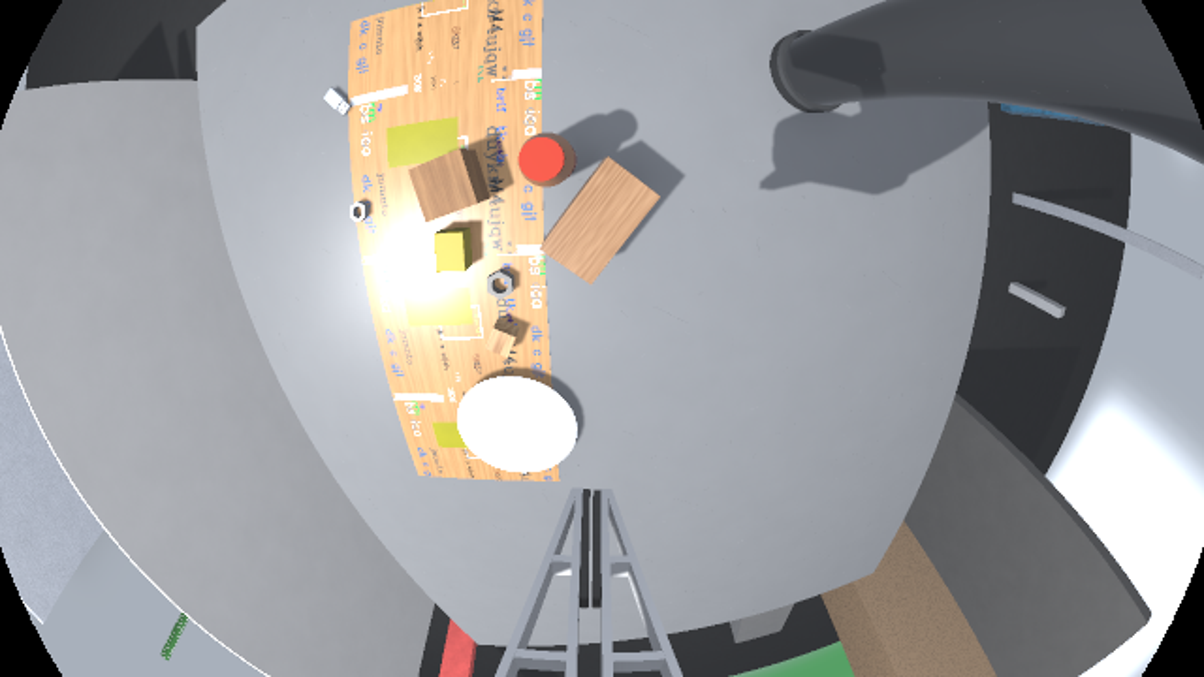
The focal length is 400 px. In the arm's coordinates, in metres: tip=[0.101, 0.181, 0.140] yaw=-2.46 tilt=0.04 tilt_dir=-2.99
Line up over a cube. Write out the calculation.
Cube: pixel (448, 183)
Where the gripper would land: (586, 275)
Offset right in the picture ≈ -0.118 m
Offset up in the picture ≈ 0.079 m
Picture right, in the arm's axes = (cos(yaw), sin(yaw)) = (cos(-2.46), sin(-2.46)) = (-0.777, -0.630)
Picture up, in the arm's axes = (-sin(yaw), cos(yaw)) = (0.630, -0.777)
Move = offset right × picture right + offset up × picture up = -0.118 × (-0.777, -0.630) + 0.079 × (0.630, -0.777) = (0.141, 0.013) m
Target = tip + move = (0.101, 0.181) + (0.141, 0.013) = (0.242, 0.194) m
Length of the move = √(0.141² + 0.013²) = 0.142 m
Already lined up (within 0.02 m)? 0.142 ≥ 0.02, so no
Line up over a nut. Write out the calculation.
Nut: pixel (495, 290)
Where the gripper would land: (586, 275)
Offset right in the picture ≈ -0.091 m
Offset up in the picture ≈ -0.032 m
Picture right, in the arm's axes = (cos(yaw), sin(yaw)) = (cos(-2.46), sin(-2.46)) = (-0.777, -0.630)
Picture up, in the arm's axes = (-sin(yaw), cos(yaw)) = (0.630, -0.777)
Move = offset right × picture right + offset up × picture up = -0.091 × (-0.777, -0.630) + (-0.032) × (0.630, -0.777) = (0.051, 0.082) m
Target = tip + move = (0.101, 0.181) + (0.051, 0.082) = (0.152, 0.263) m
Length of the move = √(0.051² + 0.082²) = 0.097 m
Already lined up (within 0.02 m)? 0.097 ≥ 0.02, so no
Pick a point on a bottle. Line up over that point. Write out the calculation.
Bottle: pixel (546, 158)
Where the gripper would land: (586, 275)
Offset right in the picture ≈ -0.028 m
Offset up in the picture ≈ 0.095 m
Picture right, in the arm's axes = (cos(yaw), sin(yaw)) = (cos(-2.46), sin(-2.46)) = (-0.777, -0.630)
Picture up, in the arm's axes = (-sin(yaw), cos(yaw)) = (0.630, -0.777)
Move = offset right × picture right + offset up × picture up = -0.028 × (-0.777, -0.630) + 0.095 × (0.630, -0.777) = (0.082, -0.056) m
Target = tip + move = (0.101, 0.181) + (0.082, -0.056) = (0.183, 0.125) m
Length of the move = √(0.082² + (-0.056)²) = 0.099 m
Already lined up (within 0.02 m)? 0.099 ≥ 0.02, so no
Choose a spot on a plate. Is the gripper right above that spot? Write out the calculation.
Plate: pixel (516, 424)
Where the gripper would land: (586, 275)
Offset right in the picture ≈ -0.084 m
Offset up in the picture ≈ -0.201 m
Picture right, in the arm's axes = (cos(yaw), sin(yaw)) = (cos(-2.46), sin(-2.46)) = (-0.777, -0.630)
Picture up, in the arm's axes = (-sin(yaw), cos(yaw)) = (0.630, -0.777)
Move = offset right × picture right + offset up × picture up = -0.084 × (-0.777, -0.630) + (-0.201) × (0.630, -0.777) = (-0.061, 0.209) m
Target = tip + move = (0.101, 0.181) + (-0.061, 0.209) = (0.040, 0.390) m
Length of the move = √((-0.061)² + 0.209²) = 0.218 m
Lined up (within 0.02 m)? 0.218 ≥ 0.02, so no
